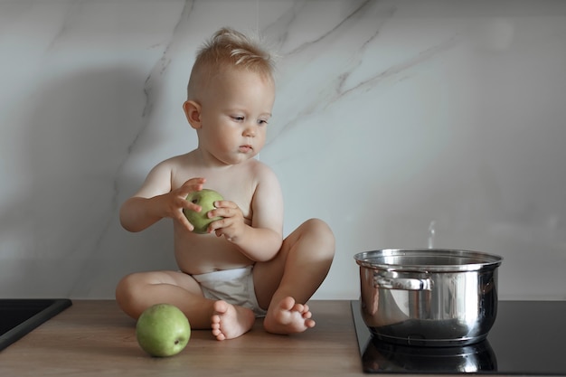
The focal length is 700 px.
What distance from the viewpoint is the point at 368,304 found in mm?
1125

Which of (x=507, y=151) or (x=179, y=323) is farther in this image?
(x=507, y=151)

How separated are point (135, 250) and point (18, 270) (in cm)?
27

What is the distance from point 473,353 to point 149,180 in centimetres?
70

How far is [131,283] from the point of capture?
128 centimetres

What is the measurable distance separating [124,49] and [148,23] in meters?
0.08

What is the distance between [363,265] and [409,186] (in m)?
0.43

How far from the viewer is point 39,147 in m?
1.56

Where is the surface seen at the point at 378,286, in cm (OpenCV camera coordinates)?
(15, 15, 110)

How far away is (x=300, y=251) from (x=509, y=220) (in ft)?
1.68

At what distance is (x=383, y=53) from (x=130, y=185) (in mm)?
625

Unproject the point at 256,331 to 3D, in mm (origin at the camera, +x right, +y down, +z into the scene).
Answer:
(-47, 253, 1241)

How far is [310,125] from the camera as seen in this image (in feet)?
4.99

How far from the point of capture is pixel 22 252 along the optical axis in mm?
1564

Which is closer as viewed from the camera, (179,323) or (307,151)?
(179,323)

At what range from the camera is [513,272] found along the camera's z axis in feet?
4.95

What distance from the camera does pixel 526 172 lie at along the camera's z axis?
1499 mm

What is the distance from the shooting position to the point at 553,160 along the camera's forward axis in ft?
4.91

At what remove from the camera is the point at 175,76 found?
1540 mm

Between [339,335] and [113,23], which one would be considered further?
[113,23]

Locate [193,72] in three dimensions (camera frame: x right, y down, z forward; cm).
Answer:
(-18, -23, 140)
